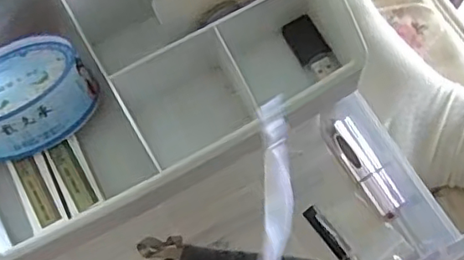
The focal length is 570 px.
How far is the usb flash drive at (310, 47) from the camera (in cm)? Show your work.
Edge pixels: (292, 20), (328, 75)
True size ~ 4.0 cm
Size in the image = sqrt((328 - 292)**2 + (75 - 20)**2) = 66 px
Depth = focal length * true size / size in the image = 570 * 4.0 / 66 = 34.5 cm
